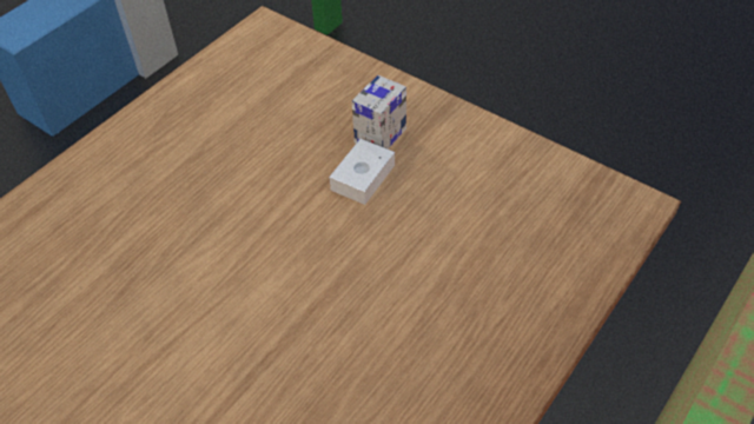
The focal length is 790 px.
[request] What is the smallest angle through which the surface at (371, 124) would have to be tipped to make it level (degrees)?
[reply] 90
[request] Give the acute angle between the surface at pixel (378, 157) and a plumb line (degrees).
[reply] 90
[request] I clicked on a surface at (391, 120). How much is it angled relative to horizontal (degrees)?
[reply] 90
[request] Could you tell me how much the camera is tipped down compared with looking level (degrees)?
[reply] 50
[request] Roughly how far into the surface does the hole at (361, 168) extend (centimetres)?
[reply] 0.9
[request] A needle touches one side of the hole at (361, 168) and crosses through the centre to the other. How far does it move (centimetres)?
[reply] 2.4
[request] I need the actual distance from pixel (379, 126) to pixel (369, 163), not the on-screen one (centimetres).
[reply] 5.5
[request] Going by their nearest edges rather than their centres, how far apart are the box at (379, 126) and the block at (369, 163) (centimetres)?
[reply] 0.8
